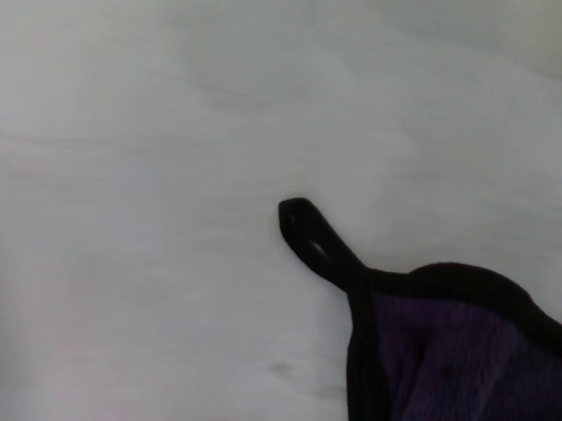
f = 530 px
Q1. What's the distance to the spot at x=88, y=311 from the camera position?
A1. approx. 21.9cm

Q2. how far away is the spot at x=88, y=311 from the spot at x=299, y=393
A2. approx. 9.3cm

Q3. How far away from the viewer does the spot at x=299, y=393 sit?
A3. approx. 21.7cm

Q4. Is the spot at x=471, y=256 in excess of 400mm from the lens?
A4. no

